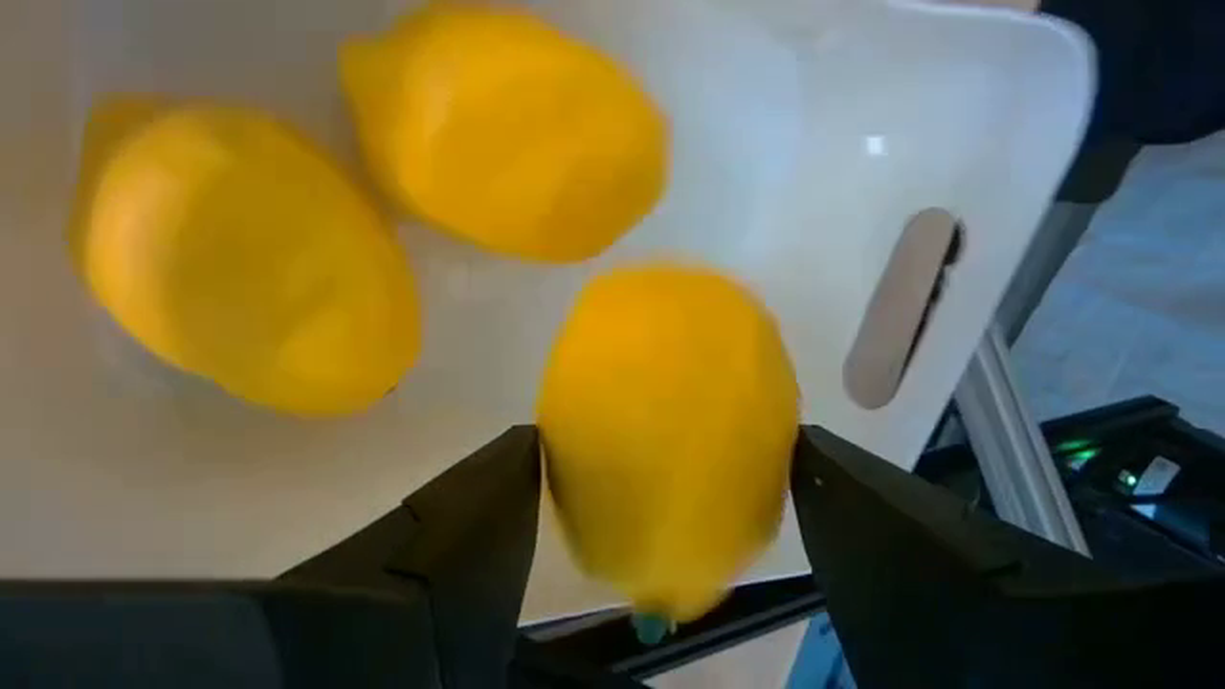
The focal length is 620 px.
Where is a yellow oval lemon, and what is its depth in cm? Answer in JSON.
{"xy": [667, 431], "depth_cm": 9.6}
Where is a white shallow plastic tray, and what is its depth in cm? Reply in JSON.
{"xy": [919, 115], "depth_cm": 14.4}
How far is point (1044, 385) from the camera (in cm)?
177.2
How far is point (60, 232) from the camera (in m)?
0.129
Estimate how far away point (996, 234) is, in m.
0.140
